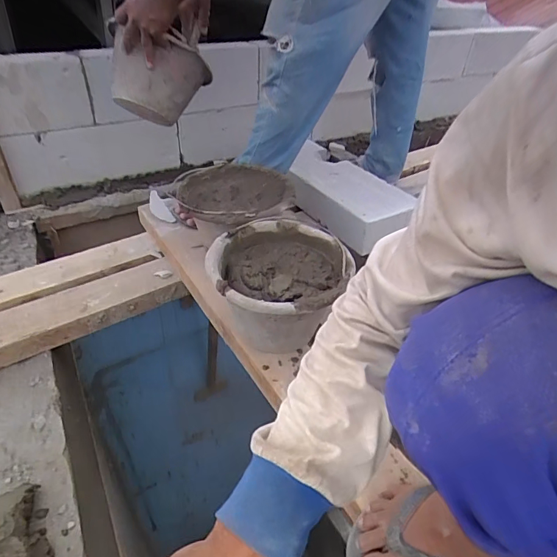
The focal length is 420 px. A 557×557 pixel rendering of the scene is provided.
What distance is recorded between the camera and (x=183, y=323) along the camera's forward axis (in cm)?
209.7

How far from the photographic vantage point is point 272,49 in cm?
88.0

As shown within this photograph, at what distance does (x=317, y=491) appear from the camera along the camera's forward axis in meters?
0.308

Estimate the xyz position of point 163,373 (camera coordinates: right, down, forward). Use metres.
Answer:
(-0.639, 0.525, 2.319)

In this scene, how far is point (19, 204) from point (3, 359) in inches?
24.56

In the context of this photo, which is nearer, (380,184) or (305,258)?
(305,258)

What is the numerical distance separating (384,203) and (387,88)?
334 mm

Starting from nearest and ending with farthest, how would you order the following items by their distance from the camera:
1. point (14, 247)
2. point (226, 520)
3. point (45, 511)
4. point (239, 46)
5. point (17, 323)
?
point (226, 520), point (45, 511), point (17, 323), point (14, 247), point (239, 46)

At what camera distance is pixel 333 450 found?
1.034 feet

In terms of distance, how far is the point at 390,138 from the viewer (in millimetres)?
1252

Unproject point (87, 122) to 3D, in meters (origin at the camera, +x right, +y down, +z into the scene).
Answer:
(-0.565, -0.461, 1.239)

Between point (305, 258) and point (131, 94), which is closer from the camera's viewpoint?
point (305, 258)

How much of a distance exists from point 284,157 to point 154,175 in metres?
0.723

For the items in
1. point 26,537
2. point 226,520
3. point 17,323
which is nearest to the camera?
point 226,520

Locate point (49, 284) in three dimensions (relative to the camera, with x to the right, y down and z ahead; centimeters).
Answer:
(-51.9, 1.5, 95.0)

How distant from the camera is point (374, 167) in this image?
1347 mm

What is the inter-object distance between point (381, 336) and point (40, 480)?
644mm

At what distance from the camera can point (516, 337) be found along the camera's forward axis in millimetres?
206

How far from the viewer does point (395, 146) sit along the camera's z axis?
1278 millimetres

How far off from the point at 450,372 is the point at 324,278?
50.1 cm

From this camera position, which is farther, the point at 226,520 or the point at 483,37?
the point at 483,37

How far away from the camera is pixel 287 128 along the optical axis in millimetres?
962

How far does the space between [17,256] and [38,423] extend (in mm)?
553
